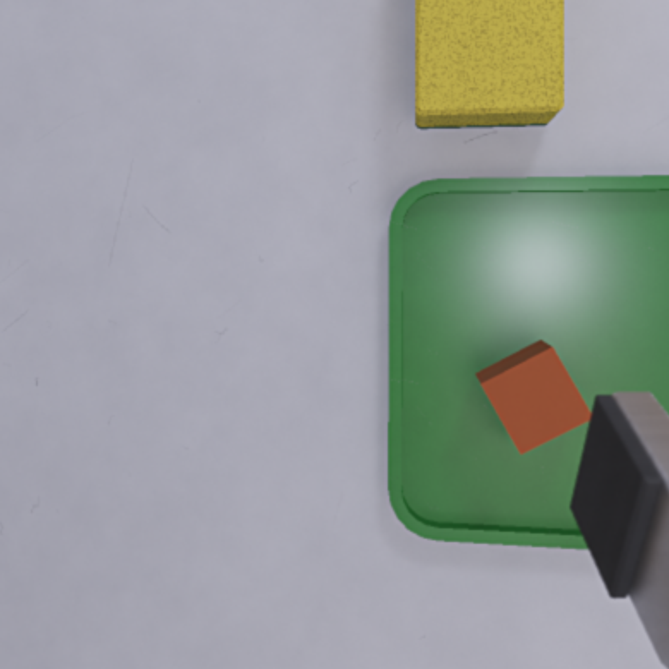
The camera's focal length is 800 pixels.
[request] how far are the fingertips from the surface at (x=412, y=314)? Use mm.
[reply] around 288 mm
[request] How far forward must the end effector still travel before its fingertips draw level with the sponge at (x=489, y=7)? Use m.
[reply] around 0.273 m
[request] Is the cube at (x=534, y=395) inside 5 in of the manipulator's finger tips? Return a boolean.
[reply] false
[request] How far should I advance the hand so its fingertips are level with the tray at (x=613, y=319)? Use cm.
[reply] around 23.0 cm
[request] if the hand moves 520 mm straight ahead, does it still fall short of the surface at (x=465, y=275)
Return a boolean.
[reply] false
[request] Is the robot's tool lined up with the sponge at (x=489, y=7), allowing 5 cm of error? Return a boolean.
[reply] false
